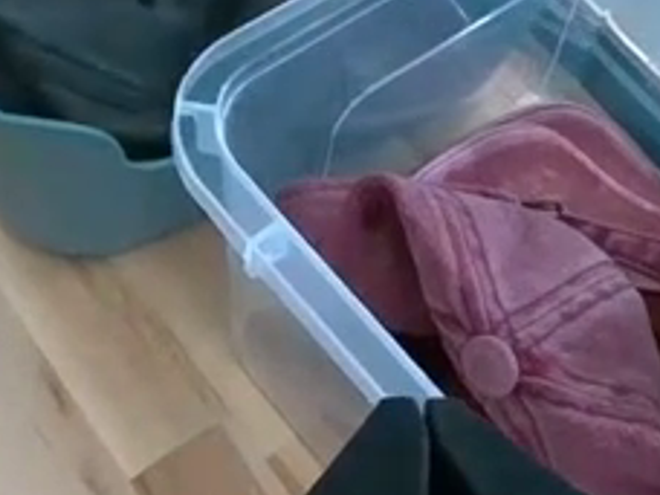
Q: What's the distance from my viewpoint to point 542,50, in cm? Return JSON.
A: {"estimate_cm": 38.8}
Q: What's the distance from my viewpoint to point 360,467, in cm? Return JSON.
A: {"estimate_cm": 8.3}
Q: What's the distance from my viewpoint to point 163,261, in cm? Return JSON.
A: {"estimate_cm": 37.4}
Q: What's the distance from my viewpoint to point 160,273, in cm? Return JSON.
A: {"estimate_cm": 37.2}
